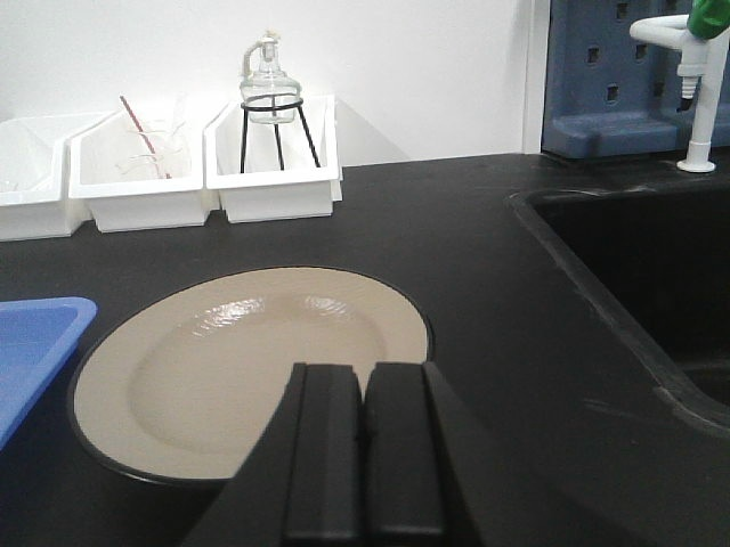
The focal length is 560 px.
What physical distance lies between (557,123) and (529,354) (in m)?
0.518

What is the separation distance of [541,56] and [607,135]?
15.6cm

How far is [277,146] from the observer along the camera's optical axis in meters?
0.802

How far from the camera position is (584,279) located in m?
0.510

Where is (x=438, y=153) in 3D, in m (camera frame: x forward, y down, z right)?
(0.891, -0.162, 0.115)

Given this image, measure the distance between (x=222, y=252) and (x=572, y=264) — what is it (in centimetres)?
36.4

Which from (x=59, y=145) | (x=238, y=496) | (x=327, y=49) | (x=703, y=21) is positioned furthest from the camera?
(x=327, y=49)

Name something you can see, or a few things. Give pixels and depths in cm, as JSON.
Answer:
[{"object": "white tap", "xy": [684, 68], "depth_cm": 56.9}, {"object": "sink basin", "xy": [638, 275], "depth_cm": 74.1}]

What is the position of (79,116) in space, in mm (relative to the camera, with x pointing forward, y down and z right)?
(830, -204, -418)

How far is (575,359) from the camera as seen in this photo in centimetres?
40.6

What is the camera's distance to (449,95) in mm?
854

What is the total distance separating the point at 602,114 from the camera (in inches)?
32.97

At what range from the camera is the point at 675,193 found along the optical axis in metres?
0.704

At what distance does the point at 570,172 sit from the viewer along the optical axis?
30.60 inches

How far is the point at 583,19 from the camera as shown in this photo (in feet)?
2.577

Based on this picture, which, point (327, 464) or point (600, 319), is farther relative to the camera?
point (600, 319)

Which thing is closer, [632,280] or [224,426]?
[224,426]

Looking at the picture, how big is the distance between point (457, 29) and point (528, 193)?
276mm
